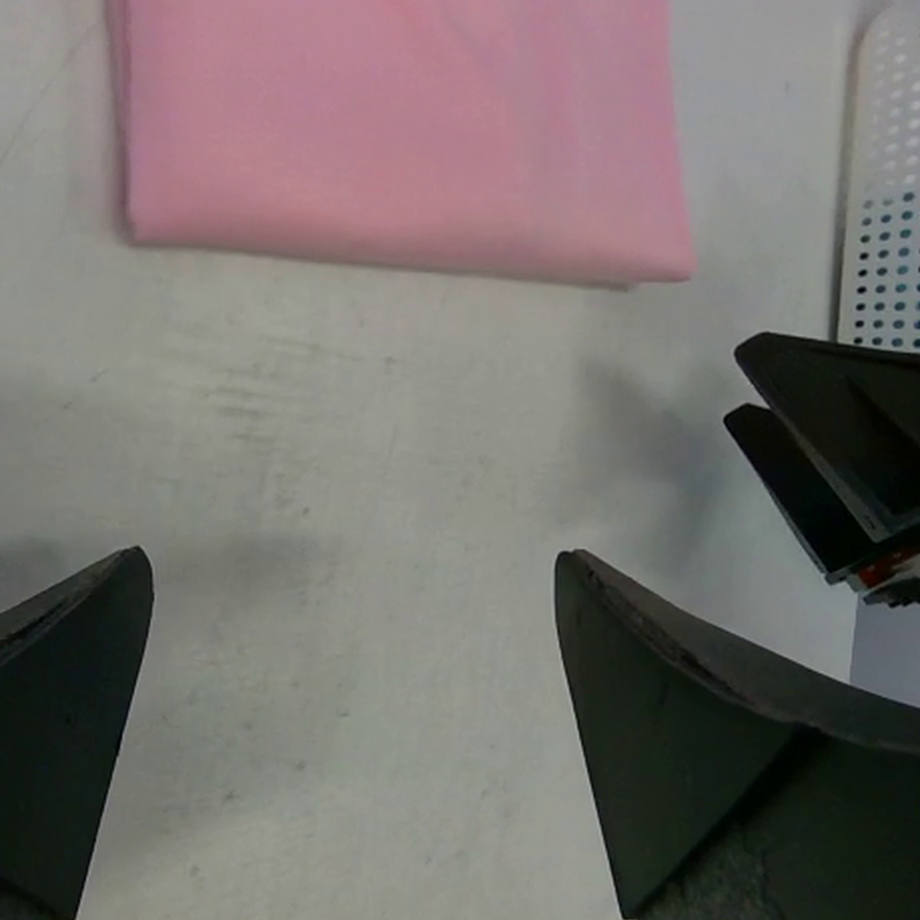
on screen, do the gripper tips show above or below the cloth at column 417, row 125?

below

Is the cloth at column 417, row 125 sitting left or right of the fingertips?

right

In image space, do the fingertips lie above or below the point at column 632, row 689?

above

